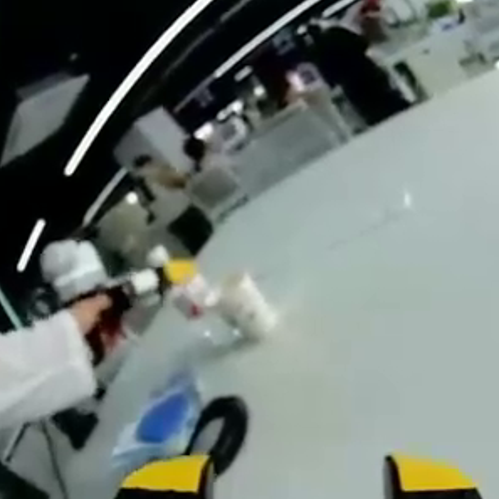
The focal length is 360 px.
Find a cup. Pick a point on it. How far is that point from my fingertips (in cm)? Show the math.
Where the fingertips would meet: at (320, 443), depth: about 12.8 cm
Cup: at (246, 308), depth: about 45.8 cm
Ahead = object depth - fingertip depth = 45.8 - 12.8 = 33.0 cm
Right of the fingertips: about -6.8 cm
Down from the fingertips: about -4.1 cm
Distance = sqrt(ahead^2 + right^2 + down^2) = sqrt(33.0^2 + (-6.8)^2 + (-4.1)^2) = 33.9 cm
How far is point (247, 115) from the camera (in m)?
3.431
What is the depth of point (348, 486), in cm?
23.9
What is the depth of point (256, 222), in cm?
95.4
